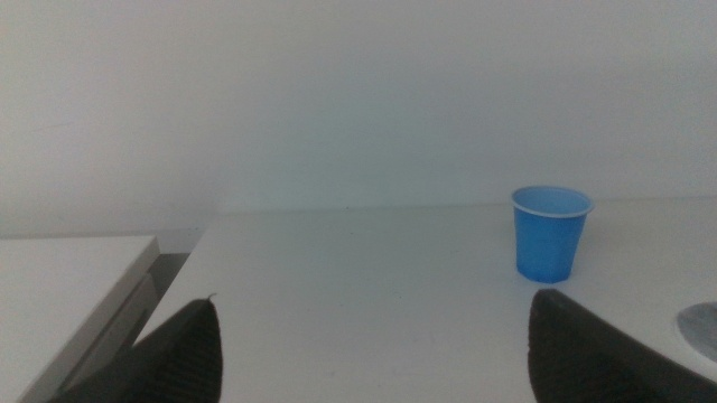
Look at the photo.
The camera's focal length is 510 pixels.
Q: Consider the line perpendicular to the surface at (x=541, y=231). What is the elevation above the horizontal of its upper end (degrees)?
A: 9
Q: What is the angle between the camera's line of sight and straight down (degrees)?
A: 67
